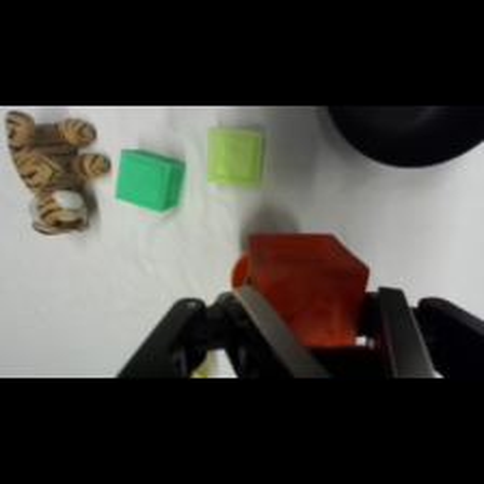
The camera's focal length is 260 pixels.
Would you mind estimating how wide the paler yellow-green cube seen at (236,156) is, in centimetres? 5.6 centimetres.
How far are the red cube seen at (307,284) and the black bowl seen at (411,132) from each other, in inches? 10.4 inches.
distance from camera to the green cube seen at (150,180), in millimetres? 282 millimetres.
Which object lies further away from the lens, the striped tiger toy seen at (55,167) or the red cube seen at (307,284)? The striped tiger toy.
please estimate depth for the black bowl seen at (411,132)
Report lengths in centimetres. 28.4 centimetres.
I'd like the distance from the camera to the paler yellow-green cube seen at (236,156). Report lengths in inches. 10.6 inches.
